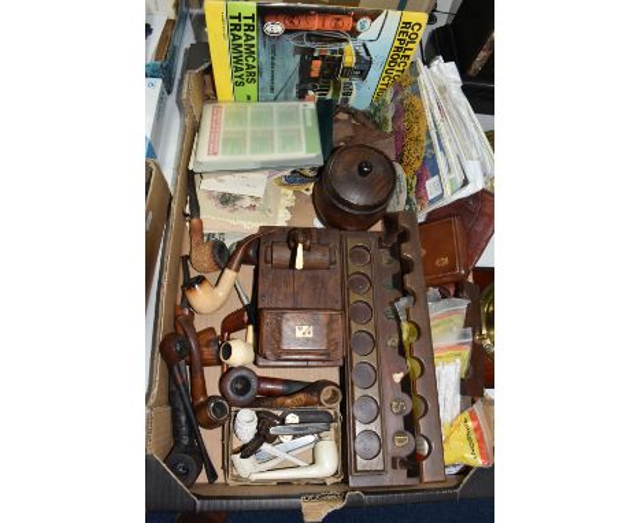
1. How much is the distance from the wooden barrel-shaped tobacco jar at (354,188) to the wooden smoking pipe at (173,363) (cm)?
27.9 cm
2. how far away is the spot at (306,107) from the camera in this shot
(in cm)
97.2 cm
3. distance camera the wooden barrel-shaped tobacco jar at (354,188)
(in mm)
837 mm
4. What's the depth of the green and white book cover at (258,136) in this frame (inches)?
36.8 in
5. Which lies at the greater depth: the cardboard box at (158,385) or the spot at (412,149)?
the spot at (412,149)
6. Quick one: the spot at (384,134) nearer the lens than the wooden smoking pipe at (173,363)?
no
